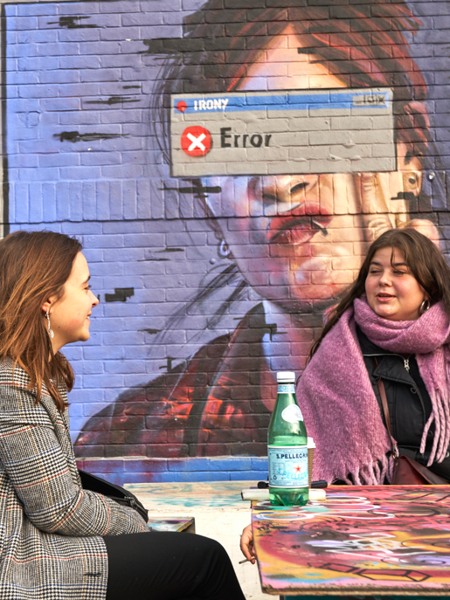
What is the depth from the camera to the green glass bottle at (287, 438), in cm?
189.4
